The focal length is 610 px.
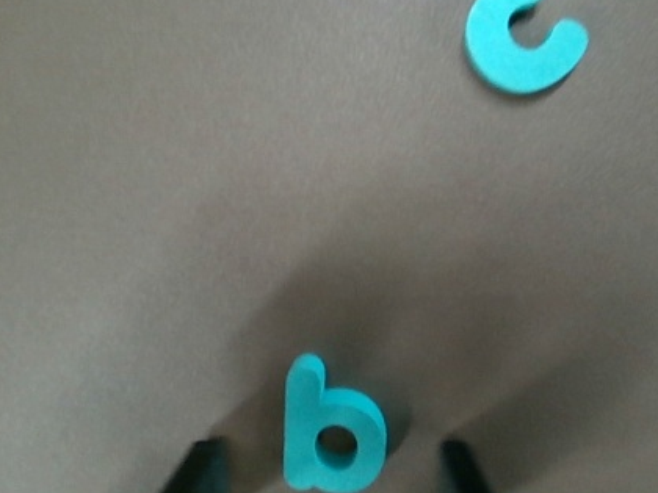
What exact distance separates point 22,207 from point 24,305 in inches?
0.99

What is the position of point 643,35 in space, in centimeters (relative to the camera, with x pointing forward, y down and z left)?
(12.6, -4.6, -6.8)

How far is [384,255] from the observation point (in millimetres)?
143

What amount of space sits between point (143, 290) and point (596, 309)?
0.357ft

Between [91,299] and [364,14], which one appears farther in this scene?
[91,299]

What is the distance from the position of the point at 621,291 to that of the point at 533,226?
0.026 metres

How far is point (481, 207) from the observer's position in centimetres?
13.7

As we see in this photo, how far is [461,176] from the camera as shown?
137 mm

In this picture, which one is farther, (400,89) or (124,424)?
(124,424)

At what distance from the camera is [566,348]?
140 mm

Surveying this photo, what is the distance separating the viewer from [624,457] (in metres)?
0.143

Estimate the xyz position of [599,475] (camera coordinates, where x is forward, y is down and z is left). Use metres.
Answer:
(0.144, 0.056, -0.066)

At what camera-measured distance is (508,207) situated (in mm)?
137

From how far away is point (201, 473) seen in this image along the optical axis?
145 mm

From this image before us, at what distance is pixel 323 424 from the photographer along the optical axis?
5.70 inches

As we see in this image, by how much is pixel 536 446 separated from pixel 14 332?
134mm

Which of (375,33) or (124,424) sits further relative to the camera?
(124,424)

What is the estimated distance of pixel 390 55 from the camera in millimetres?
134

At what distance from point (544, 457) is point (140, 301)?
0.107 metres

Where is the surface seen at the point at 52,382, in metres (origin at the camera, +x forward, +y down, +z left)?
(0.160, 0.035, 0.071)

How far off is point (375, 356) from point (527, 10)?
0.086m
